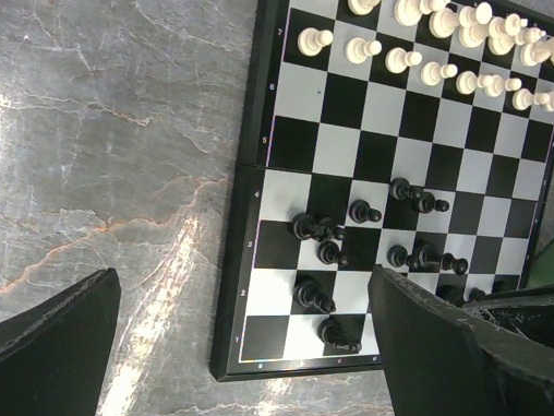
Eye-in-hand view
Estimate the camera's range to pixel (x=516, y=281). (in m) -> Close to 0.415 m.
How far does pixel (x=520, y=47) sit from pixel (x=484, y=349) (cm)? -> ~35.0 cm
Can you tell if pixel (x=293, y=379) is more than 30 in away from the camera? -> No
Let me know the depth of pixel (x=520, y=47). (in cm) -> About 36.6 cm.
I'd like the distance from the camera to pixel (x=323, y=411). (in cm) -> 36.8 cm from the camera.
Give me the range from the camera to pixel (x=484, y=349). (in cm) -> Around 8.4 cm.
